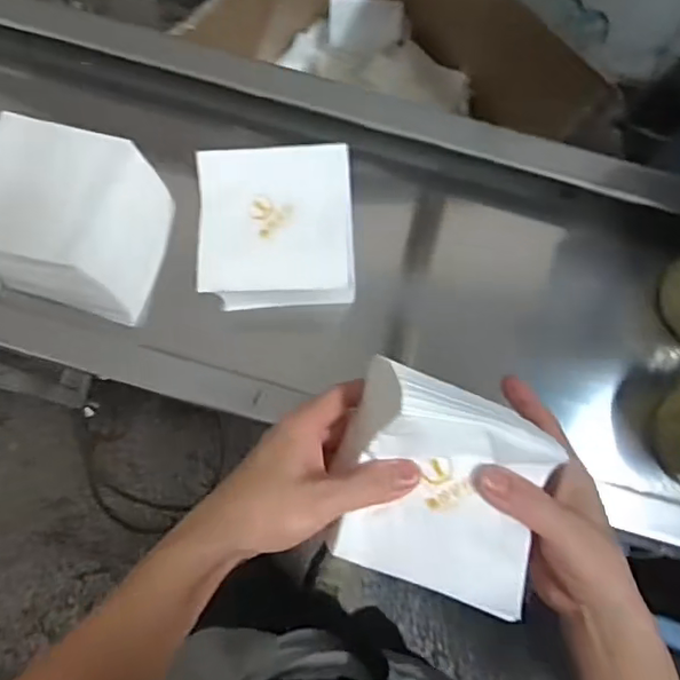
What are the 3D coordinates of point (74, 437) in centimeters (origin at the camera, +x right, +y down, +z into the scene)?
(-58.0, 21.1, 145.2)

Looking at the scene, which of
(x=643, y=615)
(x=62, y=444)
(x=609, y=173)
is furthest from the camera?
(x=62, y=444)

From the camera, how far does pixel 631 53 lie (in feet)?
4.440

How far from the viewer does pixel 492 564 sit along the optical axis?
41.0 centimetres

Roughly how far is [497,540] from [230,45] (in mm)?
693

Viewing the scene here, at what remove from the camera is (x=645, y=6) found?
1.253 m

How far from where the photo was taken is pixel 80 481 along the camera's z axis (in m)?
1.467

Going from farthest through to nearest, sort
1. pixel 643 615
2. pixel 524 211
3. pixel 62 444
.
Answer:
pixel 62 444, pixel 524 211, pixel 643 615

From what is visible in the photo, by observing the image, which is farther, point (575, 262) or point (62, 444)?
point (62, 444)

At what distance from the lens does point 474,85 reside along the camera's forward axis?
1030 mm

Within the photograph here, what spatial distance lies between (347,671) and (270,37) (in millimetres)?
868

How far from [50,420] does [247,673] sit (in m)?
1.066

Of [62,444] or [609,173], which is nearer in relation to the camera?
[609,173]

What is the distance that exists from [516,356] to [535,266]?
4.04 inches

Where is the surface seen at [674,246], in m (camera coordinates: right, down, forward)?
(0.294, -0.083, 0.598)

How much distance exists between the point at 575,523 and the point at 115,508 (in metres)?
1.265

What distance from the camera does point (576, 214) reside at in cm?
63.7

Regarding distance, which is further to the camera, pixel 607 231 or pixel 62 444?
pixel 62 444

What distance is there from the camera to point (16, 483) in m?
1.440

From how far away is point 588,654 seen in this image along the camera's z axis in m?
0.435

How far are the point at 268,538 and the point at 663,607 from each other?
617 millimetres

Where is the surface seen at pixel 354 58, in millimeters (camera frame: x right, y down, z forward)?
(21, -437, 1022)

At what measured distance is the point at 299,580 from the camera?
677 mm
